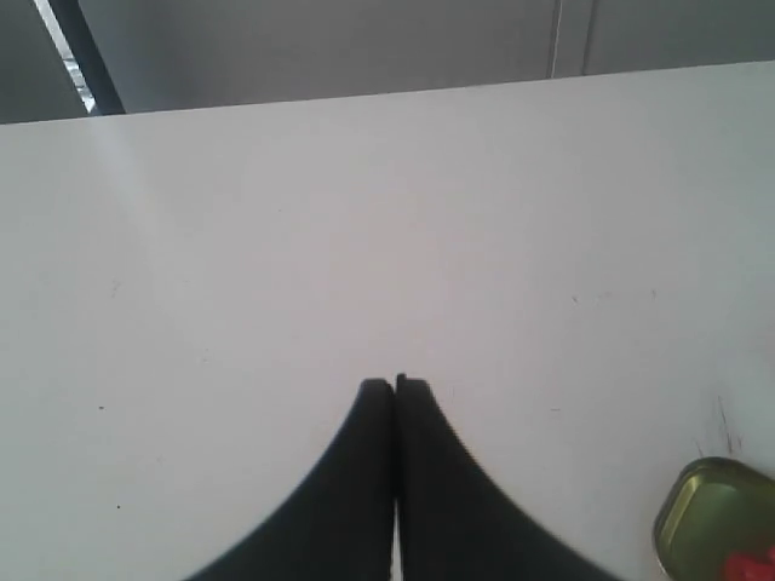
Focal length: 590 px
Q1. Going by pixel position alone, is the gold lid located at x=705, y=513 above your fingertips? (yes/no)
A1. no

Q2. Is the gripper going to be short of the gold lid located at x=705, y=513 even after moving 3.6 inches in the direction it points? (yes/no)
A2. yes

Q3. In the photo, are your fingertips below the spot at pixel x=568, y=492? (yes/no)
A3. no

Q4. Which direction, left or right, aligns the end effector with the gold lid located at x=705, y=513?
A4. right

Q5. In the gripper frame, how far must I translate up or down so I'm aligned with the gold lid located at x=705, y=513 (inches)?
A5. 6.4 down

